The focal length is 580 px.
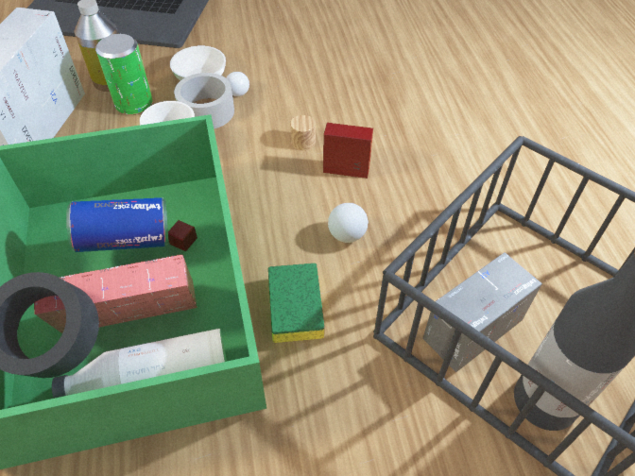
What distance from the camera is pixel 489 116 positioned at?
101.8cm

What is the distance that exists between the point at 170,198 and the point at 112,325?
0.225 m

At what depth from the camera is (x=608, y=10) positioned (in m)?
1.236

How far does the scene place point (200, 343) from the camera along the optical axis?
667 mm

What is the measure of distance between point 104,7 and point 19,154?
555 millimetres

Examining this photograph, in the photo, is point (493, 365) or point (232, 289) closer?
point (493, 365)

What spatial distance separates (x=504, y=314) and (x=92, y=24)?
2.618 ft

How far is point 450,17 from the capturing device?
1.217 metres

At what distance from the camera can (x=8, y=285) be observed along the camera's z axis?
620 millimetres

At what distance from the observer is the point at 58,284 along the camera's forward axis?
61.8 centimetres

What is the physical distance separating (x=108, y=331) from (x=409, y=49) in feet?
2.543

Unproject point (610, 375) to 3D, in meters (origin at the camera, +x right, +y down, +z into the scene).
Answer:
(0.283, 0.132, 0.558)

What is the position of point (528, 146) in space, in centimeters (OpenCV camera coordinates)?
(27.9, -12.0, 76.6)

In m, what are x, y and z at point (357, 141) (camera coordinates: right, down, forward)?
(0.060, -0.144, 0.865)

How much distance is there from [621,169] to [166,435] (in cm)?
79.2

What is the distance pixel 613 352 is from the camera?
0.524 m

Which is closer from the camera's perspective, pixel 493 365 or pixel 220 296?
pixel 493 365

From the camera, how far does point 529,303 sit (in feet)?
2.370

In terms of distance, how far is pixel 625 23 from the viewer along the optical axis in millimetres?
1206

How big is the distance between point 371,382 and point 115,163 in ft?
1.582
